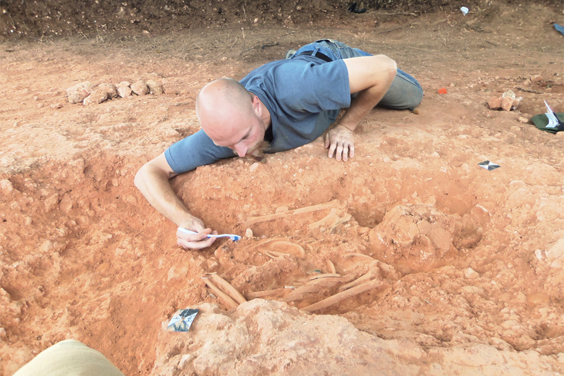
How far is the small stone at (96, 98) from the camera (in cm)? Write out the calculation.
Endpoints: (83, 100), (107, 97)
True size ≈ 25.7 cm
Size in pixels = √((107 - 83)² + (100 - 97)²) = 24 px
Focal length ≈ 330 px
Depth = focal length × true size / size in pixels = 330 × 25.7 / 24 = 353.4 cm
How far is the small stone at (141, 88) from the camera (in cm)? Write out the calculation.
Endpoints: (132, 91), (146, 83)
True size ≈ 17.2 cm
Size in pixels = √((146 - 132)² + (91 - 83)²) = 16 px
Depth = focal length × true size / size in pixels = 330 × 17.2 / 16 = 354.8 cm
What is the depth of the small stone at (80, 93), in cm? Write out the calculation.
Endpoints: (67, 92), (92, 85)
True size ≈ 27.6 cm
Size in pixels = √((92 - 67)² + (92 - 85)²) = 26 px
Depth = focal length × true size / size in pixels = 330 × 27.6 / 26 = 350.3 cm
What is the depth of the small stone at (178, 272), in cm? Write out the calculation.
Endpoints: (167, 273), (187, 273)
True size ≈ 10.1 cm
Size in pixels = 187 - 167 = 20 px
Depth = focal length × true size / size in pixels = 330 × 10.1 / 20 = 166.7 cm
